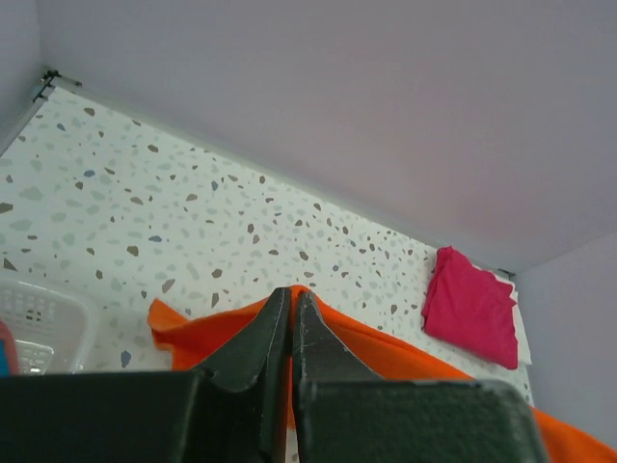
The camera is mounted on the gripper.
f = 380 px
<question>Of the two, the spot at (305, 297) and the spot at (505, 83), which one is farther back?</question>
<answer>The spot at (505, 83)</answer>
<question>I want to know how far the spot at (69, 181) is from the camera.</question>
<answer>563 mm</answer>
<question>How much is the distance from the spot at (514, 17) to the spot at (176, 200)?</question>
<answer>575 mm</answer>
<question>How far does the camera sit from the spot at (176, 200)?</question>
<answer>638 mm</answer>
<question>Please verify whether the lens is less than 1000 mm from the spot at (94, 25).</question>
<answer>Yep</answer>
<question>Please determine how far apart the spot at (505, 83) and the spot at (69, 181) are.</question>
<answer>690 mm</answer>
<question>Need depth of the spot at (50, 391) from the camera.</question>
<answer>32 mm</answer>
